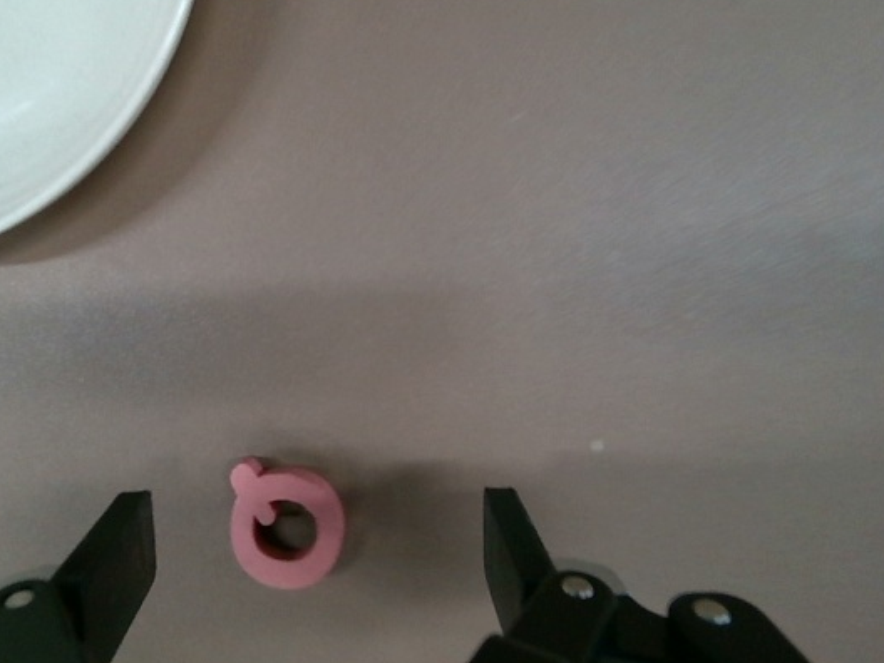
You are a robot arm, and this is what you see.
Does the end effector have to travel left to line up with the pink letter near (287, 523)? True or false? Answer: true
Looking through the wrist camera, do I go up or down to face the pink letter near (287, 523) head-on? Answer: down
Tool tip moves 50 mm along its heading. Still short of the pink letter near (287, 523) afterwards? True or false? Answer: false
